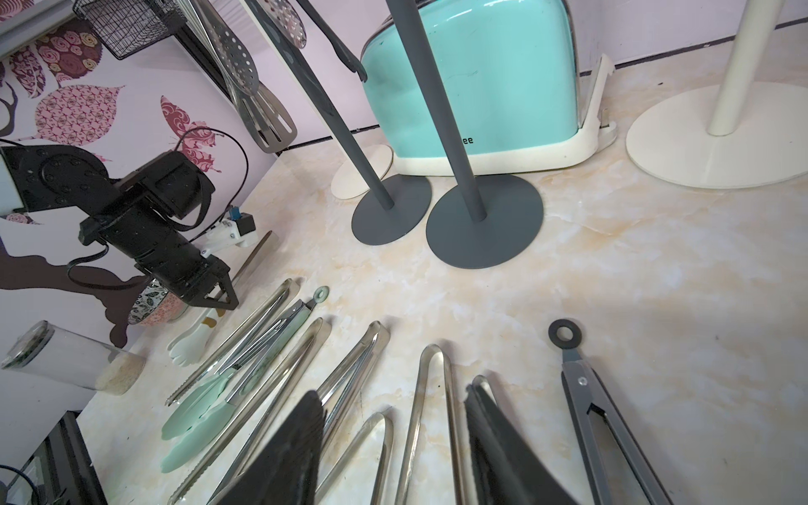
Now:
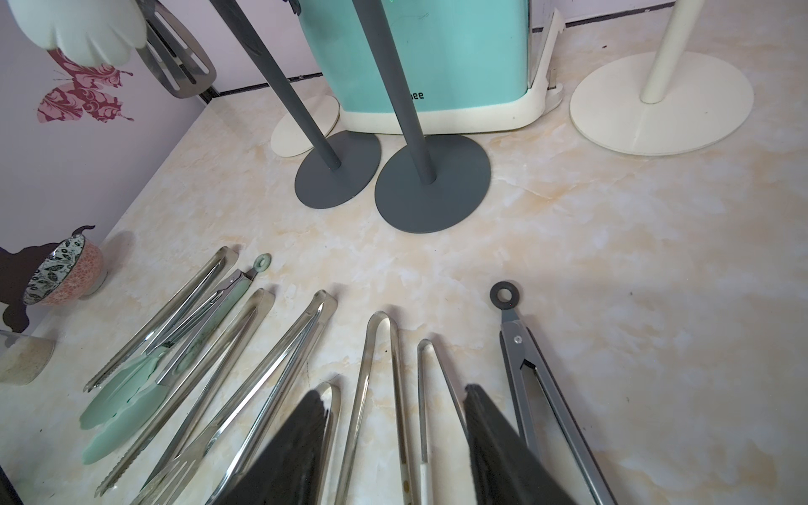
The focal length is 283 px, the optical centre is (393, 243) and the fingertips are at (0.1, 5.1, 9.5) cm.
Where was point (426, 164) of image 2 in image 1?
[477, 202]
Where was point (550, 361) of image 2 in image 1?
[623, 409]
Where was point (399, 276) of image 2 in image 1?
[451, 310]
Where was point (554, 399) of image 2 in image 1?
[630, 451]
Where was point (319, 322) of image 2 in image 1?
[373, 352]
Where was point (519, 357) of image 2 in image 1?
[585, 401]
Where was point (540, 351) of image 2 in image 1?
[609, 396]
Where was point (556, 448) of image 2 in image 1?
out of view
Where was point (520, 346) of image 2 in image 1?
[585, 388]
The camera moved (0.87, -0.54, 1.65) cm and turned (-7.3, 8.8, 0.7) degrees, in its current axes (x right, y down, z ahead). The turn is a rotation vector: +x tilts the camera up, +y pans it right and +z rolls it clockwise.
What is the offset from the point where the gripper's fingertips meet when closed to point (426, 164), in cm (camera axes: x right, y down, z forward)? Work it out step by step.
In image 1: (477, 202)
Lens distortion: small
With the camera's turn undone = (477, 202) rotated by (7.3, -8.8, -0.7) degrees = (432, 165)
Parallax in x = 432 - 426 = 6 px, too small to triangulate
Estimated depth ≈ 31.3 cm
Right of the camera ≈ 3.7 cm
Down from the camera ≈ -8.1 cm
From the fingertips = (right, down, depth) - fingertips = (3.7, -8.1, 31.3) - (0.1, 5.1, 9.5) = (3.6, -13.2, 21.8) cm
If I closed now, would that point be between the fingertips? no
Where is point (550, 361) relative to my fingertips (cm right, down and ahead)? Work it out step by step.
In image 1: (623, 409)
Lens distortion: small, but non-square pixels can throw off triangulation
Estimated depth ≈ 21.4 cm
Right of the camera ≈ 11.9 cm
Down from the camera ≈ 8.4 cm
From the fingertips = (right, down, depth) - fingertips = (11.9, 8.4, 21.4) - (0.1, 5.1, 9.5) = (11.8, 3.3, 11.9) cm
If I closed now, would that point be between the fingertips? no
